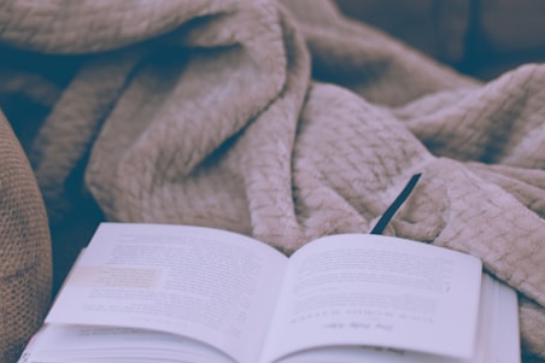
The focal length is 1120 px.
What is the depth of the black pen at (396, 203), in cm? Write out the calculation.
Opposite edges: (419, 172), (374, 235)
Actual span parallel to the image plane ≈ 6.1 cm
Span in the image = √((419 − 374)² + (235 − 172)²) = 77 px
Depth = focal length × actual span / span in the image = 1120 × 6.1 / 77 = 88.7 cm
